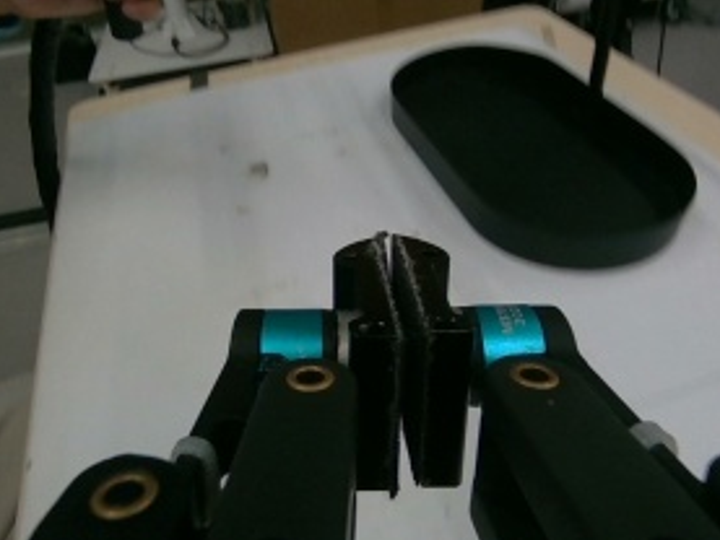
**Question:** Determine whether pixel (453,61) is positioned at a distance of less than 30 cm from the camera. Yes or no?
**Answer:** no

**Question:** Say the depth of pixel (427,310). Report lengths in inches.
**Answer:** 3.3 in

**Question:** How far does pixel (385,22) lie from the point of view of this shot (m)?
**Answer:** 1.880 m

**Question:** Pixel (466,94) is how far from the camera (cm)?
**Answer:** 54.3 cm

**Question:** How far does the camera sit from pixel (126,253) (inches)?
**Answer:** 16.1 in

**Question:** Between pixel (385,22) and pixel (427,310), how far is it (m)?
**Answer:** 1.981 m

